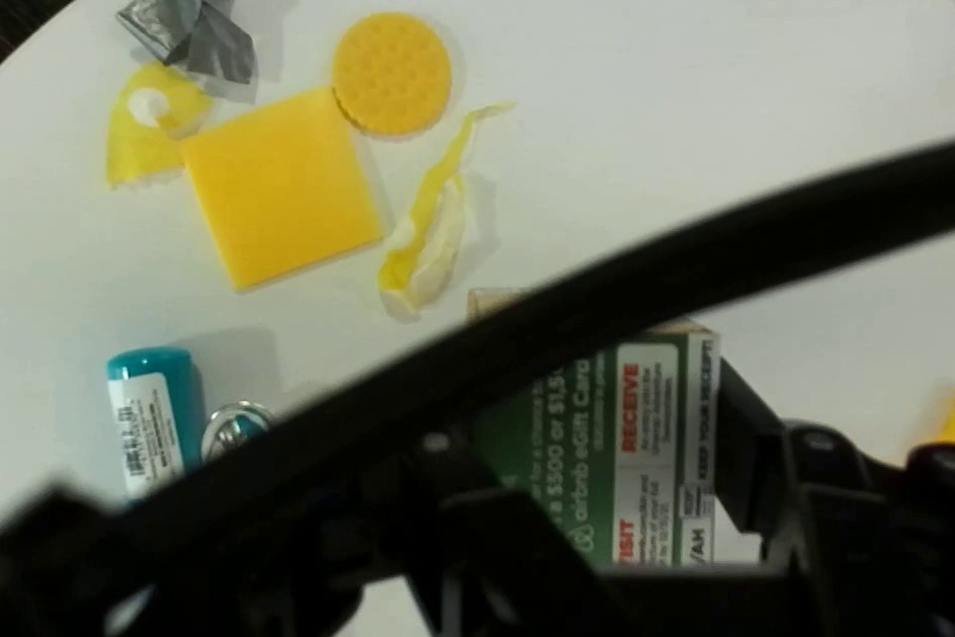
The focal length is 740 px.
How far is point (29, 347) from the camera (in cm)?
30.1
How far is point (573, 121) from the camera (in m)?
0.303
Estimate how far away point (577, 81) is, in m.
0.302
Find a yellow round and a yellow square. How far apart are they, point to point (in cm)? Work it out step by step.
Yellow round: pixel (393, 74), depth ≈ 29.6 cm
Yellow square: pixel (284, 190), depth ≈ 29.6 cm
Offset in the image plane ≈ 6.3 cm
Depth offset = 29.6 - 29.6 = 0.0 cm
Distance = √(offset in the image plane² + depth offset²) = √(6.3² + 0.0²) = 6.3 cm
